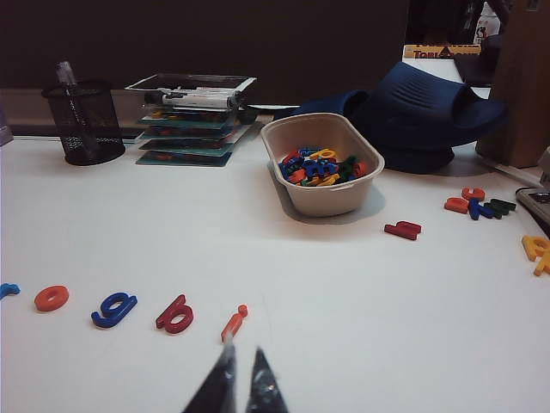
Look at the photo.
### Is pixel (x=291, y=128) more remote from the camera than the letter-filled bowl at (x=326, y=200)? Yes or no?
yes

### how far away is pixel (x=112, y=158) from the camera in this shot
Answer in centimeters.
About 57.5 cm.

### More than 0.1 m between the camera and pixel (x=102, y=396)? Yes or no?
yes

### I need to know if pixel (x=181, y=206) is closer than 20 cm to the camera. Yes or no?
no

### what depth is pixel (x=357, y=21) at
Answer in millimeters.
Somewhere near 620 mm.

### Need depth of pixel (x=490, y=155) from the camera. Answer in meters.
It's 0.525 m away.

